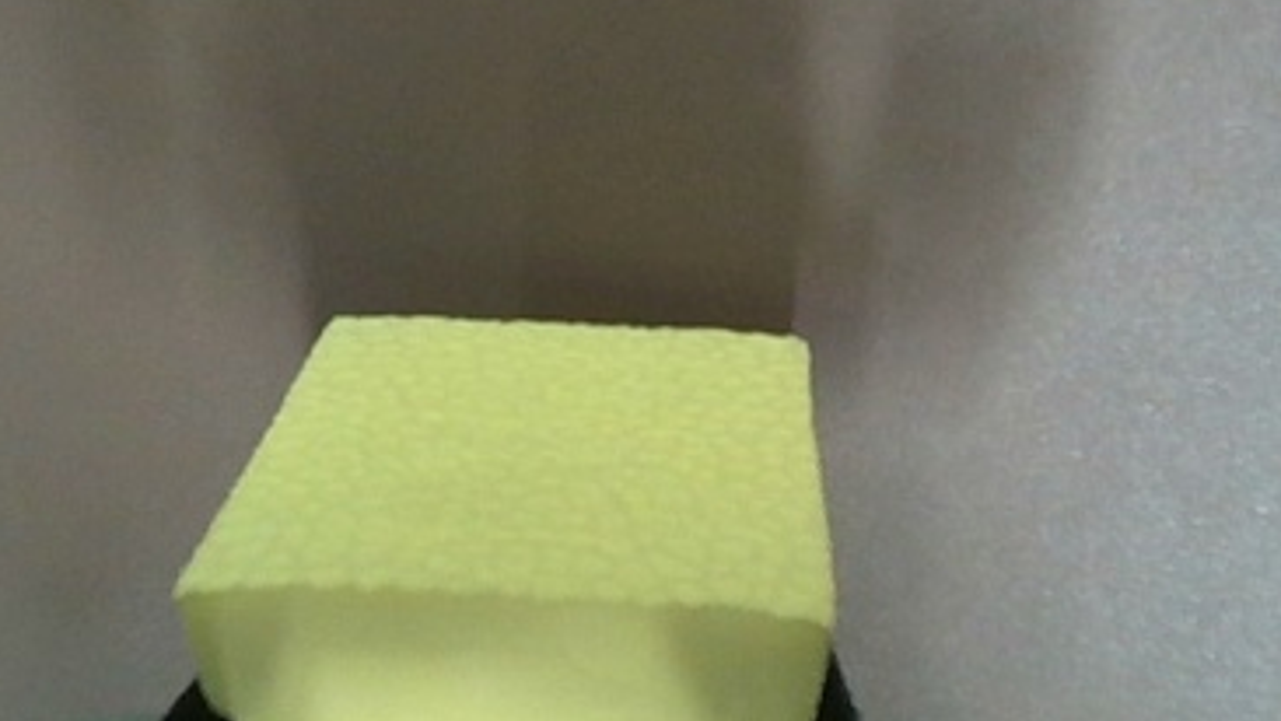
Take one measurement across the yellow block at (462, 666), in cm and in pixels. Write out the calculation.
True span: about 5.6 cm
Edge pixels: (201, 666), (824, 666)
Span in pixels = 824 - 201 = 623 px
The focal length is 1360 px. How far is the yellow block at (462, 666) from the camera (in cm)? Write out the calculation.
Distance = focal length * true span / span in pixels = 1360 * 5.6 / 623 = 12.2 cm
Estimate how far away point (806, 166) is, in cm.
17.0
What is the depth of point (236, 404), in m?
0.20
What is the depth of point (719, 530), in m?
0.12
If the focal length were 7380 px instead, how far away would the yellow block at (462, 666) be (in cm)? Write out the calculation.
Distance = focal length * true span / span in pixels = 7380 * 5.6 / 623 = 66.3 cm
